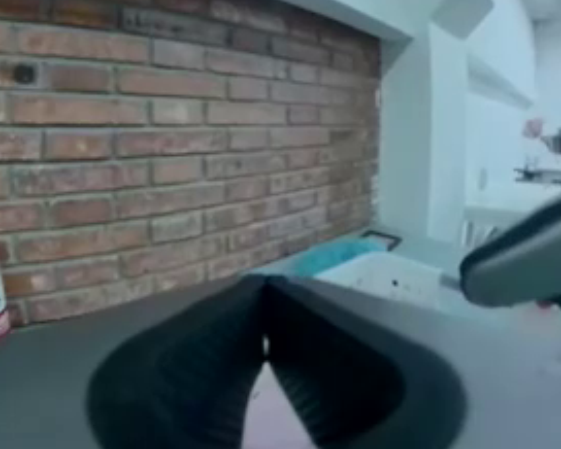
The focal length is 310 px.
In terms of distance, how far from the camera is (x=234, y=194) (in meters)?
0.709

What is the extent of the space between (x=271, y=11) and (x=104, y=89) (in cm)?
45.1

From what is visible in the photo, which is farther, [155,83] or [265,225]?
[265,225]

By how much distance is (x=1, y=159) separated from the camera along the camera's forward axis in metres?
0.379

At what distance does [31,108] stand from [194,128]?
0.310 m

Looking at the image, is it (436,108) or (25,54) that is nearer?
(25,54)

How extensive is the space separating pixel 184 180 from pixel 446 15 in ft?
3.354

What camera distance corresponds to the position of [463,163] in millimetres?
1186

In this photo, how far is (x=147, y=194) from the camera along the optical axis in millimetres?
570

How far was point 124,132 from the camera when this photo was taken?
503 mm

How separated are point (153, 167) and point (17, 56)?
0.313 metres

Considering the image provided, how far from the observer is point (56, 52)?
0.379 meters

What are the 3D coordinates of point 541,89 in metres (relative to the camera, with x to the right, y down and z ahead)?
(4.103, -1.762, 3.736)

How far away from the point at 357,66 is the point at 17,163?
0.955 m

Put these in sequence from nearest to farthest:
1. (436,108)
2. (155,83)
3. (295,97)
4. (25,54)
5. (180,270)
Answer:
(25,54) → (155,83) → (180,270) → (295,97) → (436,108)

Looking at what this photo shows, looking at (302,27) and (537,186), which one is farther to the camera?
(537,186)

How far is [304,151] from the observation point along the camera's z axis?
827 mm

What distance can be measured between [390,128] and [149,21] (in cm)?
87.5

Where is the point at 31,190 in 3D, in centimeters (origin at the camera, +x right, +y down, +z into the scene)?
(-40.7, -3.1, 42.8)

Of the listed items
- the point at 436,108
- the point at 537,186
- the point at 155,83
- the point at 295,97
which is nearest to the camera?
the point at 155,83

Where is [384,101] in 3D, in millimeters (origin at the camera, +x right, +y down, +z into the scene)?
(386, -426, 1034)

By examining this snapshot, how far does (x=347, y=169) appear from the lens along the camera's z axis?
3.230 feet

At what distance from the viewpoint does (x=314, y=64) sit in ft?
2.548
